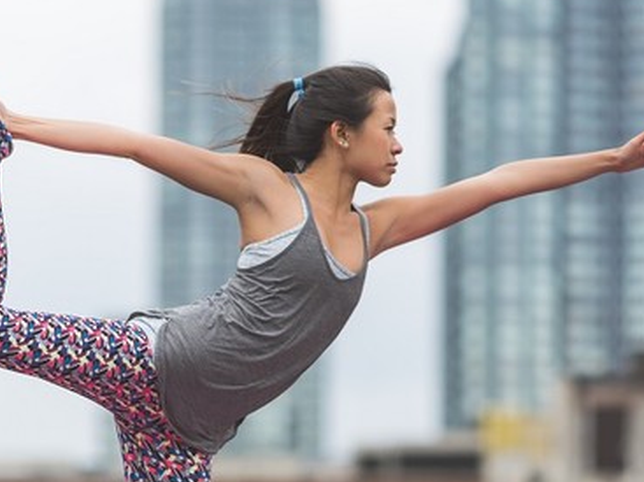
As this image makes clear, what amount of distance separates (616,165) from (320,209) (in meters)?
1.15

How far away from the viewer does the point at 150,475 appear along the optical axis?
364 inches

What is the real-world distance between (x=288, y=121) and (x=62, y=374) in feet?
3.99

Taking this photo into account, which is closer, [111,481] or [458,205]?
[458,205]

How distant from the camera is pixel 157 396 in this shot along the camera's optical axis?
914 centimetres

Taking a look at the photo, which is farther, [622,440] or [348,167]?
[622,440]

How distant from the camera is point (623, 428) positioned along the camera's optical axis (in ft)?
248

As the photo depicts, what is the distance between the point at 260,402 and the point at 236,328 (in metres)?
0.34

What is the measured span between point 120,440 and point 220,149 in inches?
44.0

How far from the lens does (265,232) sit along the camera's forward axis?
9.18m

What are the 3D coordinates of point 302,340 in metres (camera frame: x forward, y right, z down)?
(9.17, -0.07, 0.34)

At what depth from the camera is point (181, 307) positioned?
30.1ft

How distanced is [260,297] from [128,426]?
0.66 m

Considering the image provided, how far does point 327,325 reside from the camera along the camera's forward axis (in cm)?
923

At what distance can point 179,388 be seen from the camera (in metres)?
9.09

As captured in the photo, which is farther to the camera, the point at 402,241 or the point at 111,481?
the point at 111,481

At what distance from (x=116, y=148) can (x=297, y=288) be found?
30.8 inches

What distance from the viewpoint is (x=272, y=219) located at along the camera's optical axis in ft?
30.1

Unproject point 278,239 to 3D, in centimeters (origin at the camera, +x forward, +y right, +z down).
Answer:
(916, -15, -1)

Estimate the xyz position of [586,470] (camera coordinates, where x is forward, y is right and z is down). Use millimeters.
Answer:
(74703, 7280, 6316)

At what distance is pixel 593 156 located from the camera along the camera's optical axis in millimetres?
9664
